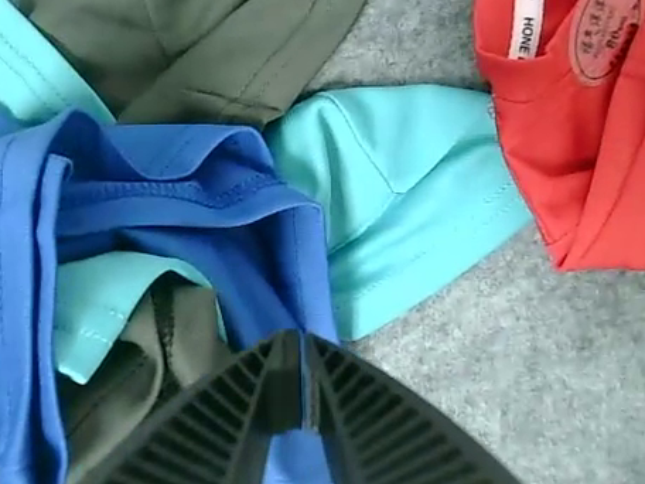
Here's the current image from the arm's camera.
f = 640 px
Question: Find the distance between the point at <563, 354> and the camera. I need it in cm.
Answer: 24.5 centimeters

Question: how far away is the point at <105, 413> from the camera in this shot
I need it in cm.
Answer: 16.5 centimeters

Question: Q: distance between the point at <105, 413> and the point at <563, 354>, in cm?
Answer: 16.7 centimeters

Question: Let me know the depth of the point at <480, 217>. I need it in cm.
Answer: 22.9 centimeters

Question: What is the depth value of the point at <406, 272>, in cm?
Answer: 23.3 centimeters

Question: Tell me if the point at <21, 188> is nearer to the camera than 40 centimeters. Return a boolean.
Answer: true

